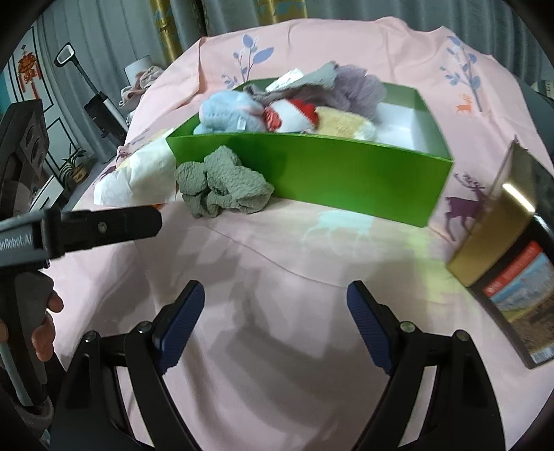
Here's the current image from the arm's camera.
Prompt: Distance of the spot at pixel (397, 75) relative to the red-and-white plush at (294, 116)? Answer "missing" if you can't see it.
Response: 39.2 cm

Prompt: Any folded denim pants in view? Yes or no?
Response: no

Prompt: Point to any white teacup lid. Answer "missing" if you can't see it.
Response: missing

Prompt: How far does the box at (346, 177) lie from the point of view of this shot? Answer "missing" if you can't see it.
Response: 15.2 cm

